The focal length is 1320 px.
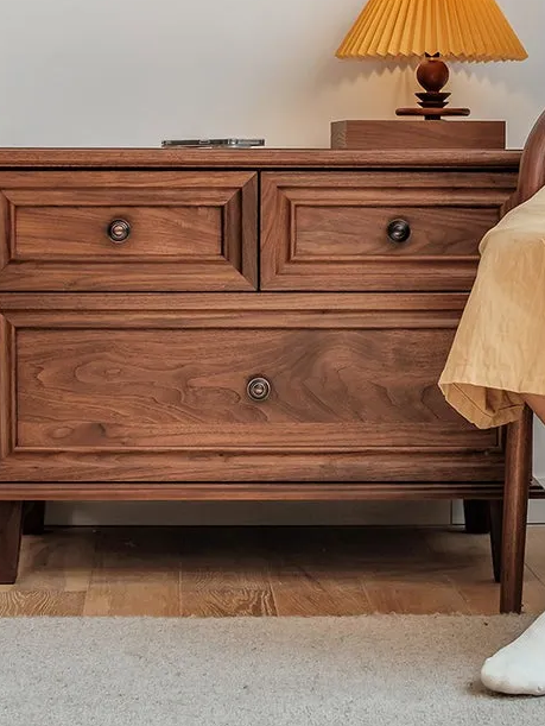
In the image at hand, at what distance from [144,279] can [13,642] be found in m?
0.55

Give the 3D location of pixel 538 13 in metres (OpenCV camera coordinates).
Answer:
(0.47, -0.61, 2.31)

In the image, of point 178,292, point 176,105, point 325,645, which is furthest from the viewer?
point 176,105

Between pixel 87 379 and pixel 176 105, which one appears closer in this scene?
pixel 87 379

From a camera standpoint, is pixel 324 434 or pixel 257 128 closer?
pixel 324 434

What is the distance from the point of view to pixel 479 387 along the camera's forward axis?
1.64 metres

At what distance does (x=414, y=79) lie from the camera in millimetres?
2328

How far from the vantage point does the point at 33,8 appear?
7.40 feet

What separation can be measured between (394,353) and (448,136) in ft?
1.16

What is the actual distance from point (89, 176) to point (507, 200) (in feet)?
1.98

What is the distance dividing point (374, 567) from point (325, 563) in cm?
8

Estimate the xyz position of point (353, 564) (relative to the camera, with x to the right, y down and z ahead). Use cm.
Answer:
(13, 32, 209)

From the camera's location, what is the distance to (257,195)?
6.20 feet

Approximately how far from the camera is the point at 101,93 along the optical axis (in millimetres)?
2281

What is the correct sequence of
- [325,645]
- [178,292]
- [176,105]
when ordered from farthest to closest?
[176,105] → [178,292] → [325,645]

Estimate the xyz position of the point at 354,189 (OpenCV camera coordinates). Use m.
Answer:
(0.12, -0.25, 1.90)

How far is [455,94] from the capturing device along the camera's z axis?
2.33 meters

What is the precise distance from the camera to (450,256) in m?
1.91

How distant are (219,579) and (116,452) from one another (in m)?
0.25

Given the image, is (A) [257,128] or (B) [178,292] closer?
(B) [178,292]

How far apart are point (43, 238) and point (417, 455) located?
0.63m

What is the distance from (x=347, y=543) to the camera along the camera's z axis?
2.23 metres

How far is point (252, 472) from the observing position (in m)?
1.92
